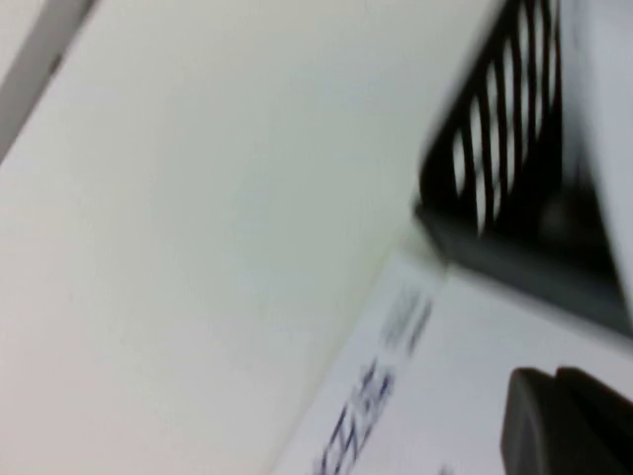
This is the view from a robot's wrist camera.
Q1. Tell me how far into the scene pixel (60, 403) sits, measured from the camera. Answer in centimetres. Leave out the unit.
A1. 36.3

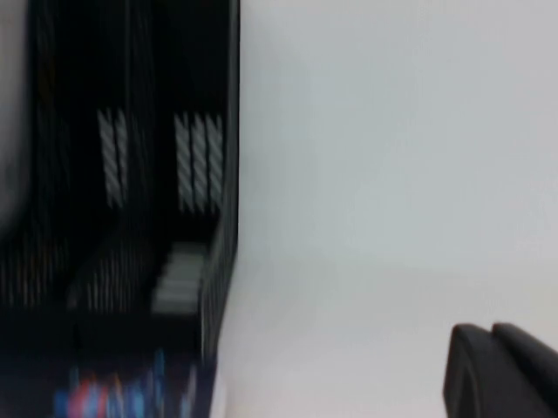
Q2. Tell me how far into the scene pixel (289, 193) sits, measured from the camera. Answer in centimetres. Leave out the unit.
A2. 61.6

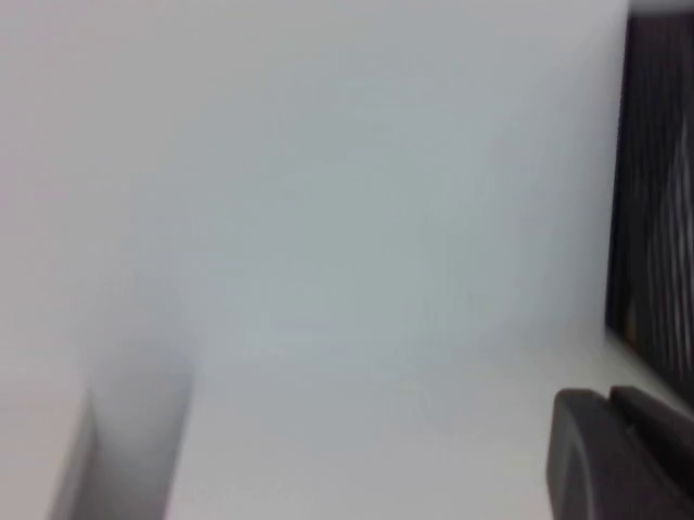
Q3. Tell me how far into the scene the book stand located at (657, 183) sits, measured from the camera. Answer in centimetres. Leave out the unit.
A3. 51.7

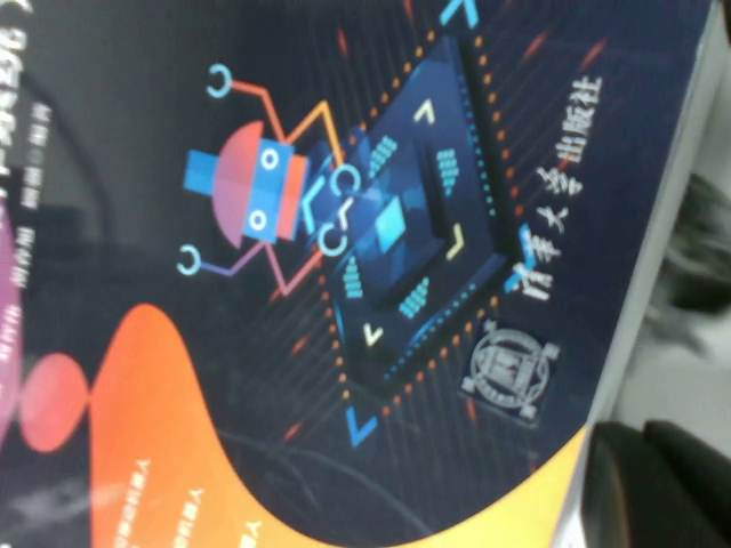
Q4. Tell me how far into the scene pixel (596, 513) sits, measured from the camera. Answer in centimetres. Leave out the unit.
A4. 11.1

